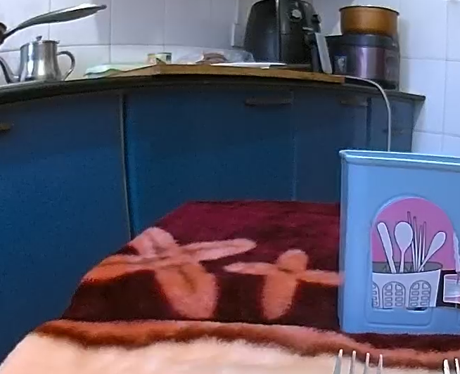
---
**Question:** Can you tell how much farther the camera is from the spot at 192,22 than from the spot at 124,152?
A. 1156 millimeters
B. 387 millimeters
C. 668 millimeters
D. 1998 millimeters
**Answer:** C. 668 millimeters

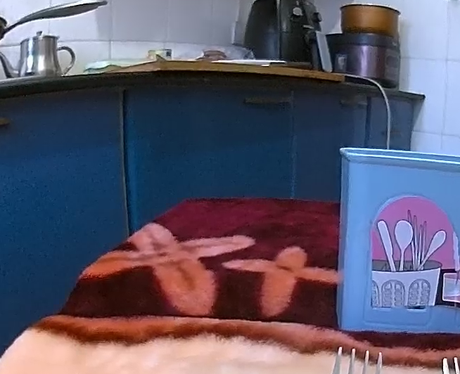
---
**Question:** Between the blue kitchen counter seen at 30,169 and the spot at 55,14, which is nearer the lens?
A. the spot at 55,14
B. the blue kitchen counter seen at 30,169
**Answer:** B. the blue kitchen counter seen at 30,169

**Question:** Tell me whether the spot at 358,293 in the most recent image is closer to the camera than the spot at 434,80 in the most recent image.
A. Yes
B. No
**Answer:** A. Yes

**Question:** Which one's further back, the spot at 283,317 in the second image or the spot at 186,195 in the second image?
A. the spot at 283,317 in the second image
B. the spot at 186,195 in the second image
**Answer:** B. the spot at 186,195 in the second image

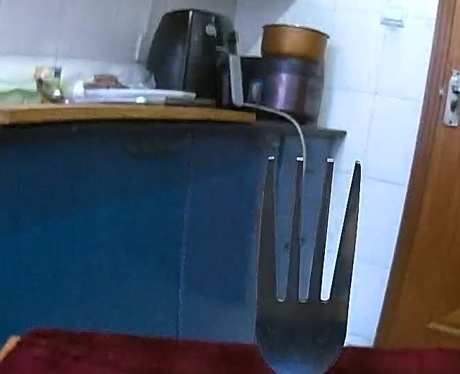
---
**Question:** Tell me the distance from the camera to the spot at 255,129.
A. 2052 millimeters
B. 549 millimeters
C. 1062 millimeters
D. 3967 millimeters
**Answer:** C. 1062 millimeters

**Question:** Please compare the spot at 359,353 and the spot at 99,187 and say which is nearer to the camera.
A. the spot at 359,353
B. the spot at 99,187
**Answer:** A. the spot at 359,353

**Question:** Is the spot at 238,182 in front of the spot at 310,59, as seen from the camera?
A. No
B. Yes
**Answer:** B. Yes

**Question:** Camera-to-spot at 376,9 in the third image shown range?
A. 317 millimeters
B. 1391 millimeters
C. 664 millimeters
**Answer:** B. 1391 millimeters

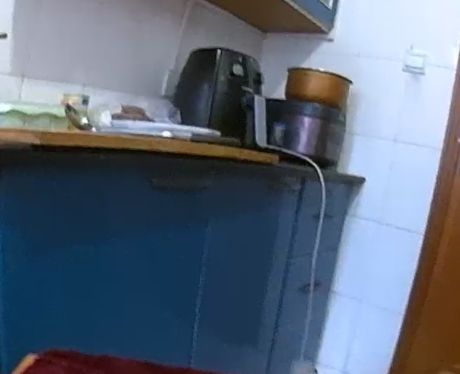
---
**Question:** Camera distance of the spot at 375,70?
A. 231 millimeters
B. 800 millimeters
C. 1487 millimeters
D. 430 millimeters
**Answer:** C. 1487 millimeters

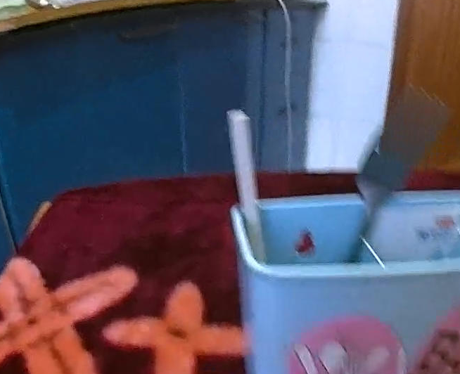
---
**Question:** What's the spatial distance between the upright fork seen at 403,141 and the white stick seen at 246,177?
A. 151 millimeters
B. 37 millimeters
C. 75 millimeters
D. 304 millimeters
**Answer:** C. 75 millimeters

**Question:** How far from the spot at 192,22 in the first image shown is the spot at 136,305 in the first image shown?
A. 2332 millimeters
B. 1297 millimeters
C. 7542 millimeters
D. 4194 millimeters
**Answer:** B. 1297 millimeters

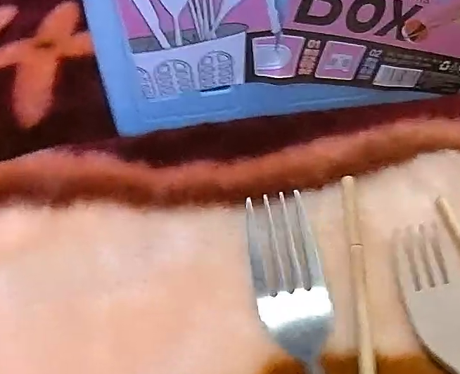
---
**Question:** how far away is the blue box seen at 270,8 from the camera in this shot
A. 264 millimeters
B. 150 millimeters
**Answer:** B. 150 millimeters

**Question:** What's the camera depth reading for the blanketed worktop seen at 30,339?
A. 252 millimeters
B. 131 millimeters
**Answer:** B. 131 millimeters

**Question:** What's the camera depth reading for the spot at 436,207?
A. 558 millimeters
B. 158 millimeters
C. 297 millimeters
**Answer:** B. 158 millimeters

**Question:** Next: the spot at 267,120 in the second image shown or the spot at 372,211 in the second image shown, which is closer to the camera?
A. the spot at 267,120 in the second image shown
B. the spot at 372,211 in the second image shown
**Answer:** B. the spot at 372,211 in the second image shown

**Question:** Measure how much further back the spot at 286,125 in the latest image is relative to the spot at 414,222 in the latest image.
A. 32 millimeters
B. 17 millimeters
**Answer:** A. 32 millimeters

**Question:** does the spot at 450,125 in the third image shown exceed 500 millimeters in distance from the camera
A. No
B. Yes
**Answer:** B. Yes

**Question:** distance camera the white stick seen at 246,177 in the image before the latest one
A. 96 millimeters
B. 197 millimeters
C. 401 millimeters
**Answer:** B. 197 millimeters

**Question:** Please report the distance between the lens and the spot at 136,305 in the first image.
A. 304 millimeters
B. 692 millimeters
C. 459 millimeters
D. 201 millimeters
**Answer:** A. 304 millimeters

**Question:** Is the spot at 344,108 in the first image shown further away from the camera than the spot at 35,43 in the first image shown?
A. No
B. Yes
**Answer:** B. Yes

